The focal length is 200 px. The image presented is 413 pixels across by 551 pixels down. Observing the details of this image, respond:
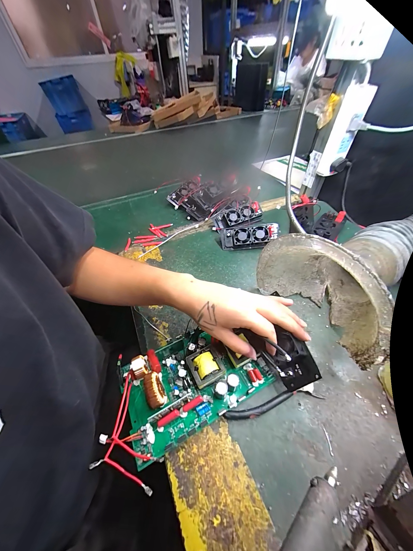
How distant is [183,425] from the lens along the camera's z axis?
26.5 cm

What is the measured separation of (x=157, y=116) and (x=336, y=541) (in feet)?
5.699

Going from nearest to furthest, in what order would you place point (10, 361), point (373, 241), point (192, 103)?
point (10, 361)
point (373, 241)
point (192, 103)

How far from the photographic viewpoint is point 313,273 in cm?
38.6

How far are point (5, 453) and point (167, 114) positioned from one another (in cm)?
163.5

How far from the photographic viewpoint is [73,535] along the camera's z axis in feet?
0.810

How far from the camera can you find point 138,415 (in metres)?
0.276

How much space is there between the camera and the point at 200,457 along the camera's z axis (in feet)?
0.808

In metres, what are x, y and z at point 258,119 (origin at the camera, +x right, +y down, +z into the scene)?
(0.413, -1.238, 1.571)

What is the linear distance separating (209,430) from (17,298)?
0.270 m

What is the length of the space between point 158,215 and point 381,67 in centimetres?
56.7

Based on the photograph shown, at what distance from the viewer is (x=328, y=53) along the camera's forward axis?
0.379 metres

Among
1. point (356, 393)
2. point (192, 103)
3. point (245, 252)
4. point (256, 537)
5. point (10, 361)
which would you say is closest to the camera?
point (10, 361)

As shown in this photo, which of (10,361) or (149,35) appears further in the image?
(149,35)

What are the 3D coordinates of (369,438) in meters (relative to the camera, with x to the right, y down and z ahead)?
(0.207, 0.207, 0.252)

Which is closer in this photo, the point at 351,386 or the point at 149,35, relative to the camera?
the point at 351,386

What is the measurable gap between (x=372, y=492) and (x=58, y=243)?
0.475 metres

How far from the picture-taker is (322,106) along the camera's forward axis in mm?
444

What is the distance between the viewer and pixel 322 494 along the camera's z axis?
0.512 ft

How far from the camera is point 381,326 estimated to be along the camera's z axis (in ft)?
0.740

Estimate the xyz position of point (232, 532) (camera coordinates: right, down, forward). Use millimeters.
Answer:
(27, 269, 208)

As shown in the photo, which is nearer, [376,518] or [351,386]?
[376,518]

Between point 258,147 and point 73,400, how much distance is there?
1.423 m
